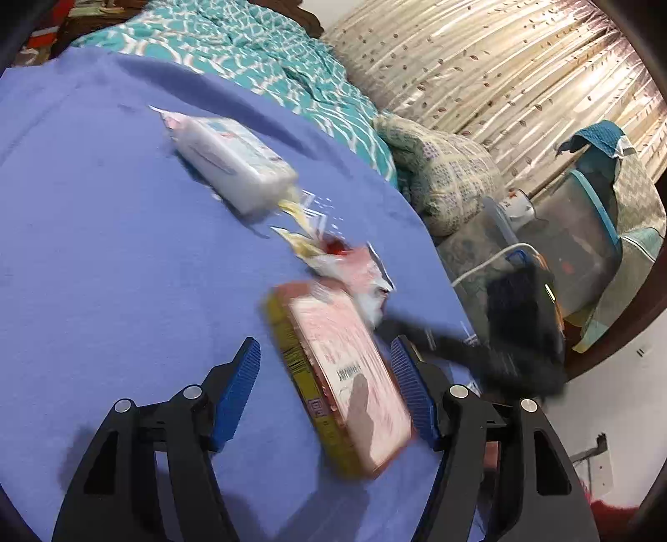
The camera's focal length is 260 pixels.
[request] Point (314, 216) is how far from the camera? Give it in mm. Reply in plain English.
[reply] The range from the camera to point (314, 216) is 262 millimeters.
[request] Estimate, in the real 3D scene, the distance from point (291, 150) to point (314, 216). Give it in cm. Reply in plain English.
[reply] The direct distance between point (291, 150) and point (314, 216) works out to 13.8 centimeters.
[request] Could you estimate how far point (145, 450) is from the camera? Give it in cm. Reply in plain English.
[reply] From the lens, point (145, 450) is about 5.0 centimeters away.
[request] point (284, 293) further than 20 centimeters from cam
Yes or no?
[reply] no
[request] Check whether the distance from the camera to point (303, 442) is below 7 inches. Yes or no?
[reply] yes
